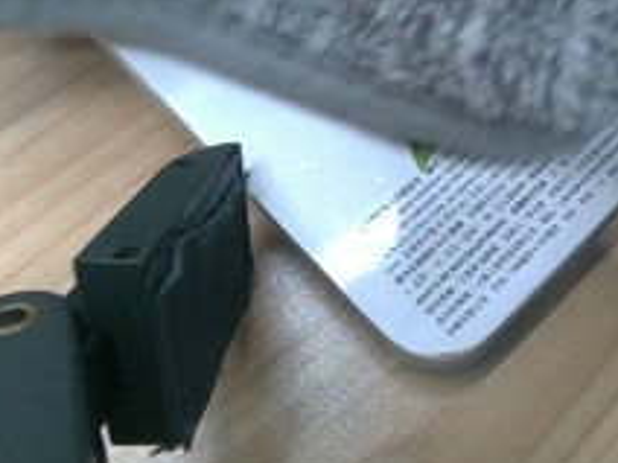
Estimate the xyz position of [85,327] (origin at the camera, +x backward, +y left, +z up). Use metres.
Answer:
(-0.070, 0.022, -0.010)

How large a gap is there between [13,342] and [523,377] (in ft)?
0.23

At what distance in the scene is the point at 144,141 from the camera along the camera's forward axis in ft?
0.40

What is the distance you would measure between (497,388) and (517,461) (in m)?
0.01

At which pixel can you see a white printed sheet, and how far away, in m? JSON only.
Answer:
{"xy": [517, 246], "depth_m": 0.093}

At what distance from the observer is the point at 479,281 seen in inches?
3.60

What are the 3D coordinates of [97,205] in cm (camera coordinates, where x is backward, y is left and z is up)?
(-11.6, 3.6, 0.5)

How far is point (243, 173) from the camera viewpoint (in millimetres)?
102

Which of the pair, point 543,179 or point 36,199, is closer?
point 543,179

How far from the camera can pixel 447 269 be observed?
9.3 centimetres

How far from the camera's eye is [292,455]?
3.75 inches

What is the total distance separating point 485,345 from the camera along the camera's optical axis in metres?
0.09

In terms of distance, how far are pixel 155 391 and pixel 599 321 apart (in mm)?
68

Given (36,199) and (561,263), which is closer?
(561,263)

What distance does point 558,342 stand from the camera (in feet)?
0.32

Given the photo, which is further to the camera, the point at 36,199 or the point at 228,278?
the point at 36,199

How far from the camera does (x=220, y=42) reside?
107 millimetres
